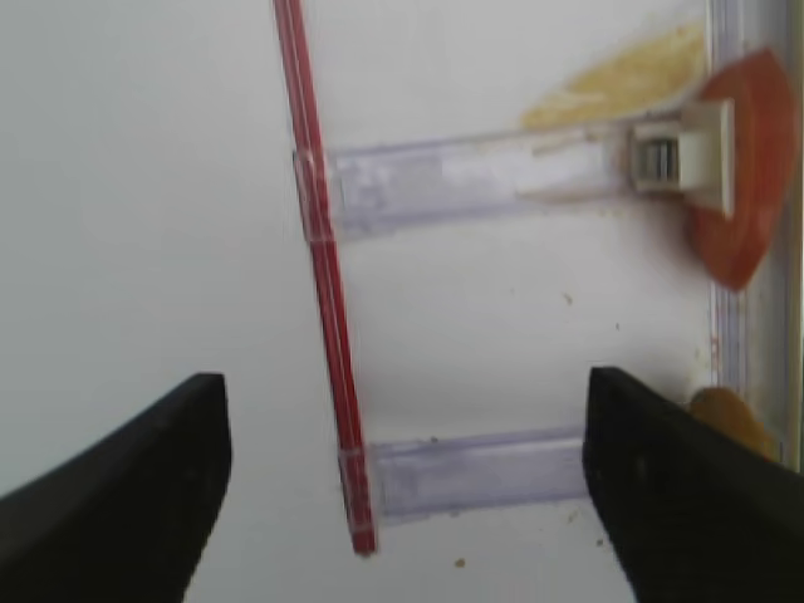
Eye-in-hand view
Q: how much do we translate the arm in the plane at right angles to the fingers to target the tomato slice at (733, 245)
(in mm) Answer in JSON. Use signs: + is left and up.
A: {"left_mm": -111, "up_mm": 2}
Q: how far is the tomato slice in front of gripper along the direction its pointing
(in mm) Answer in JSON.
A: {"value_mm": 94}
